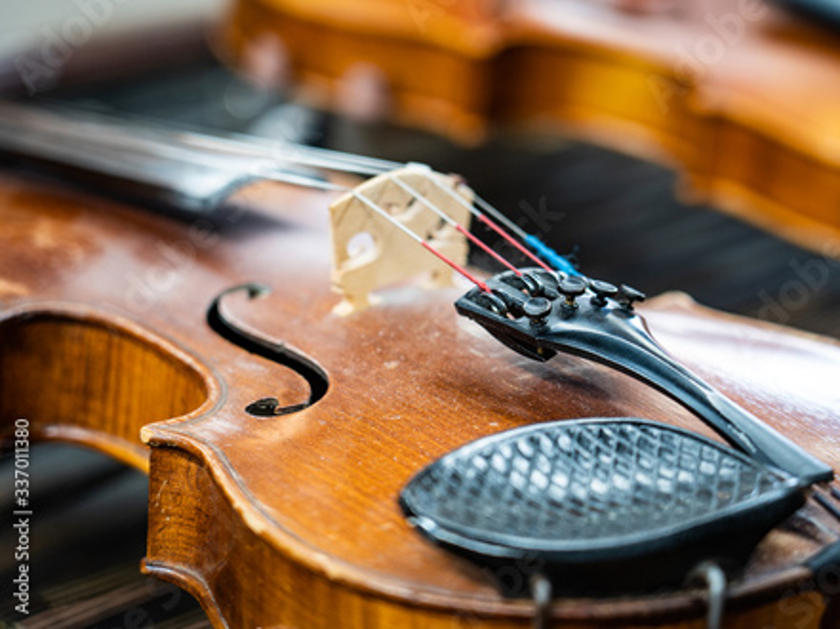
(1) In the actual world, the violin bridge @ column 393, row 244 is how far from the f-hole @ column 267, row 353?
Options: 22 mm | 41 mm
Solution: 41 mm
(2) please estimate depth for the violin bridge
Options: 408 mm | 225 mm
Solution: 408 mm
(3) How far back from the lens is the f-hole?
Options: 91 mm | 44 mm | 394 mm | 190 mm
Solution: 394 mm
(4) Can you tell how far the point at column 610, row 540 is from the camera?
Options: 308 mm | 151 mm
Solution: 308 mm
